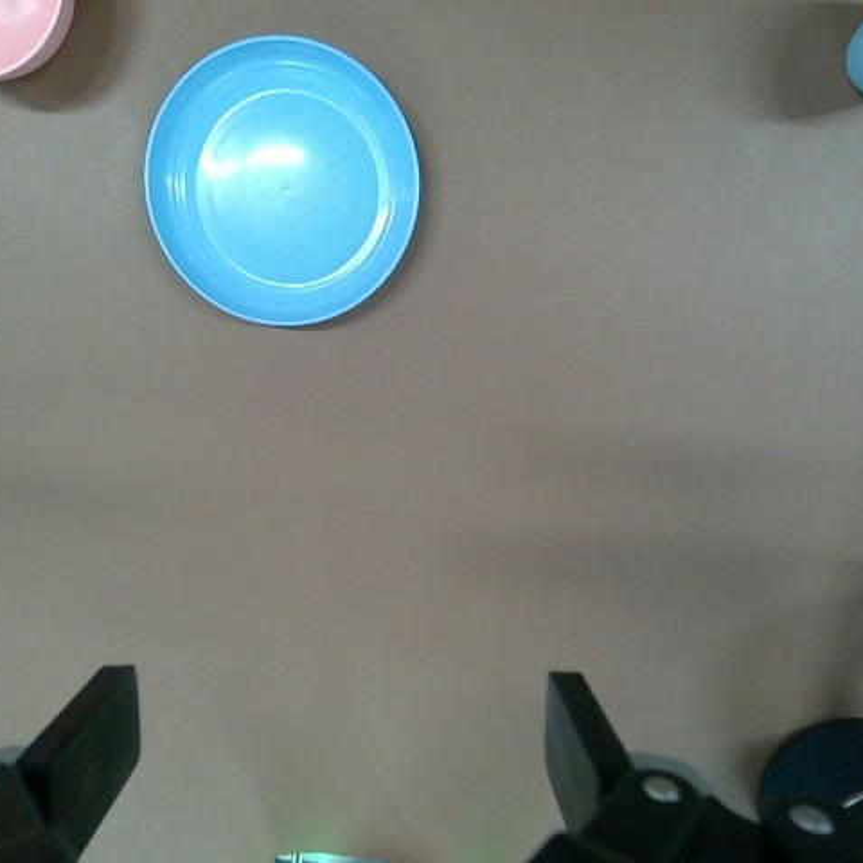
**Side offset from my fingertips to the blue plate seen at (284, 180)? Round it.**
Compared with the fingertips, the blue plate seen at (284, 180) sits off to the side by 7 centimeters to the left.

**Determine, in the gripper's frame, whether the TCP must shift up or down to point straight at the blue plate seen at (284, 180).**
For pointing at the blue plate seen at (284, 180), the required vertical shift in the gripper's own frame is up.

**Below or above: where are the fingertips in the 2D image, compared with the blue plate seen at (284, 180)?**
The fingertips appear below the blue plate seen at (284, 180) in the 2D image.

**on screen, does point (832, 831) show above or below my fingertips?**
In the image, point (832, 831) is below the fingertips.

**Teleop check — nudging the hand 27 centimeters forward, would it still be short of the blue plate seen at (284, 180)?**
Yes

